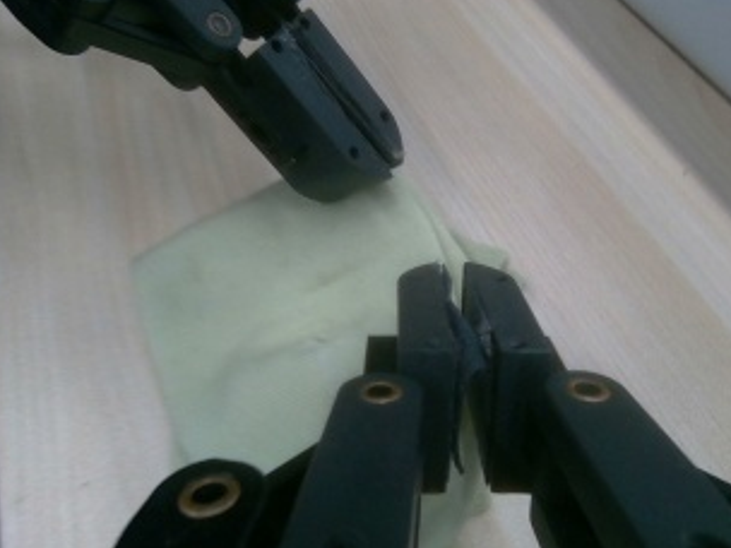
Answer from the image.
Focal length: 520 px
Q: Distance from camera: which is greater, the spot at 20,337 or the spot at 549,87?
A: The spot at 549,87
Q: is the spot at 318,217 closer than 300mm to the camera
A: Yes
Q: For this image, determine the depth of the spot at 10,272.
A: 170mm
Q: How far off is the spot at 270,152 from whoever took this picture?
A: 132mm
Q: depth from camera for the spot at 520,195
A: 165mm
